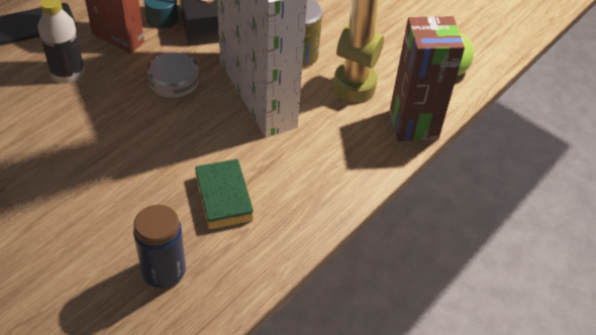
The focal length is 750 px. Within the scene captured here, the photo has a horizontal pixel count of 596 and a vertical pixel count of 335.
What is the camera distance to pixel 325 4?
1.471 m

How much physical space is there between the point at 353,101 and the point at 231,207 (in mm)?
316

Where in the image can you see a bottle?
(60, 42)

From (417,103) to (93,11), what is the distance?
0.594 meters

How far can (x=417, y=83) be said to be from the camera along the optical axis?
114.6 cm

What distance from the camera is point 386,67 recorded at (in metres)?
1.364

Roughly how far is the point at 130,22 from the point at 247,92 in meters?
0.249

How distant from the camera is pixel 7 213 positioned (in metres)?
1.121

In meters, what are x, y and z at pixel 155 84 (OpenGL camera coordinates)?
(-0.240, 0.140, -1.269)

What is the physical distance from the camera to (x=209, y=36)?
4.478 ft

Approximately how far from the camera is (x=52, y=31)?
1213 millimetres

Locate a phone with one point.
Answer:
[15, 26]

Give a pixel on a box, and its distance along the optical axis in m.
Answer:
(260, 24), 1.088 m

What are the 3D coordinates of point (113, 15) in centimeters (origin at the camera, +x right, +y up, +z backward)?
(-31.8, 26.3, -130.3)

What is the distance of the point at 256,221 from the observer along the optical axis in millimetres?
1132

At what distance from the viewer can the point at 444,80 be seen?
114.7cm
